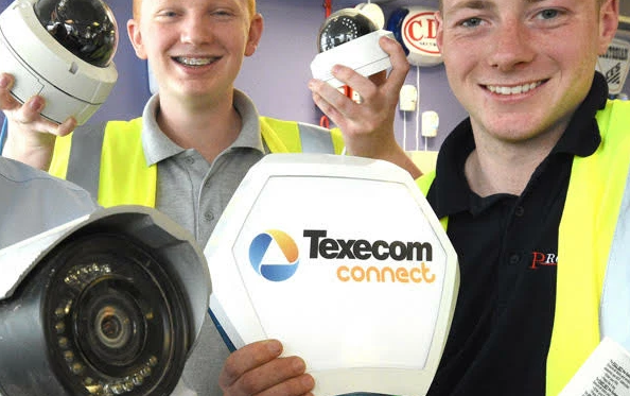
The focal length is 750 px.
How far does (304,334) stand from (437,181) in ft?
2.12

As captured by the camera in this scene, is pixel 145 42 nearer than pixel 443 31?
No

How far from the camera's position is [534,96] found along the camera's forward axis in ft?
5.11

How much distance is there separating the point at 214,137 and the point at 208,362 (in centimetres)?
64

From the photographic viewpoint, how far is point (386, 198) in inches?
47.6

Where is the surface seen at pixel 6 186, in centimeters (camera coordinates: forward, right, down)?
(126, -54, -2)

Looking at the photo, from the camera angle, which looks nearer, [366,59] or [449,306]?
[449,306]

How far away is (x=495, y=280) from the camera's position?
1456 millimetres

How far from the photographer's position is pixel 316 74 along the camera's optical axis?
205 centimetres

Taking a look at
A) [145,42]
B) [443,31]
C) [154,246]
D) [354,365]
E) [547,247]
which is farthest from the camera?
[145,42]

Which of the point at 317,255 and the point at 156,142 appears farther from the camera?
the point at 156,142

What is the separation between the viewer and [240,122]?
213cm

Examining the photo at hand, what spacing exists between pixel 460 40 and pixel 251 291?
0.79 meters

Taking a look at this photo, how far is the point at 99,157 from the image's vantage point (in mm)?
1970

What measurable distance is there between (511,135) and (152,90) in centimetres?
273

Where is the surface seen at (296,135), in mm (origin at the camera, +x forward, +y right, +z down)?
(2254, -61, -183)

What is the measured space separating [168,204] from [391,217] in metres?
0.84

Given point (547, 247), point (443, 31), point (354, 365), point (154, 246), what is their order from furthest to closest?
point (443, 31) → point (547, 247) → point (354, 365) → point (154, 246)

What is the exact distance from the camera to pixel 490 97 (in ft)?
5.16

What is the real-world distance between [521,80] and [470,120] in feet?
0.55

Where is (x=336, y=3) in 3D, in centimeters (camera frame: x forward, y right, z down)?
(498, 12, -124)

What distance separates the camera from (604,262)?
1.37m

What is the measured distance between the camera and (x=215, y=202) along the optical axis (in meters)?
1.88
